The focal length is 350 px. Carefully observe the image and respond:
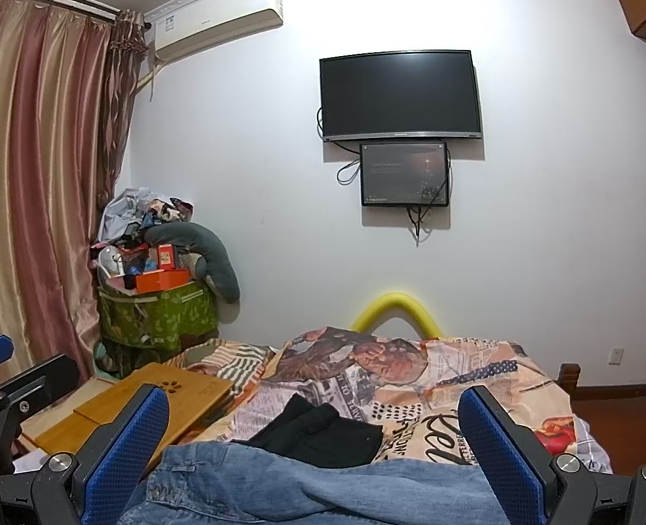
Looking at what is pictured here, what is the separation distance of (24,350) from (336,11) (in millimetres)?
2298

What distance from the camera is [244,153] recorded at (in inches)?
69.98

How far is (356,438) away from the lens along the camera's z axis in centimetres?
65.0

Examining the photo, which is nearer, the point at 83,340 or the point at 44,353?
the point at 44,353

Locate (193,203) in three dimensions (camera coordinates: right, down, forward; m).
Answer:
(-0.753, -0.356, 1.911)

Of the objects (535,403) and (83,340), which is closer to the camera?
(535,403)

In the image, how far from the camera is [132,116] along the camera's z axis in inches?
77.69

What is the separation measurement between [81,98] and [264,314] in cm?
174.2

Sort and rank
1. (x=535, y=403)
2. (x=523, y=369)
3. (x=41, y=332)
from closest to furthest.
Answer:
1. (x=535, y=403)
2. (x=523, y=369)
3. (x=41, y=332)

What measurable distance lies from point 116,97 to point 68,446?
201.2 cm

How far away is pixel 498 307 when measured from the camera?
4.930 ft

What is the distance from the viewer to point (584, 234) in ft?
4.311

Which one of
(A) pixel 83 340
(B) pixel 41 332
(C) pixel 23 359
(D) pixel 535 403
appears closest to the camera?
(D) pixel 535 403

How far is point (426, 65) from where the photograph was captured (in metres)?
1.366

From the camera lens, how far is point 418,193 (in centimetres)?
147.4

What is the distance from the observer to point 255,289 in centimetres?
186.4

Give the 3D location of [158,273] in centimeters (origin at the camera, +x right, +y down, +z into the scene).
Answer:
(-77.1, 4.3, 150.6)

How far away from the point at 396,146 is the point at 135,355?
1.767 meters

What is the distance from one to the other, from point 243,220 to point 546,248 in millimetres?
1548

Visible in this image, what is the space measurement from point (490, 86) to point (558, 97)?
0.357 metres

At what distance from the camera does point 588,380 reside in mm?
1384

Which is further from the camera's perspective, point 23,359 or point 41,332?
point 41,332

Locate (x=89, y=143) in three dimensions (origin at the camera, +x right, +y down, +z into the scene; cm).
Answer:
(-136.7, -74.2, 163.2)
